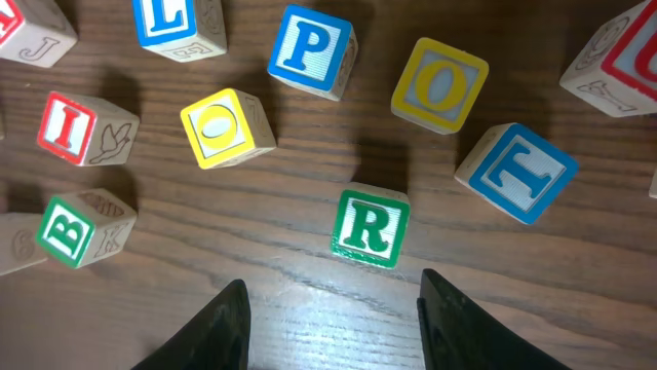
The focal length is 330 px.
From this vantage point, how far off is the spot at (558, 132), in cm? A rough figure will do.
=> 15 cm.
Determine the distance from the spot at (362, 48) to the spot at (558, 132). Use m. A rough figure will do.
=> 0.10 m.
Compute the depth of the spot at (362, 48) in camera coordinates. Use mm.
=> 164 mm.
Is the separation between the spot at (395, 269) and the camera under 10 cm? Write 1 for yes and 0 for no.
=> 0
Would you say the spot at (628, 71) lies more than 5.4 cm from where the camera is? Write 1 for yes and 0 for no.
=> 1
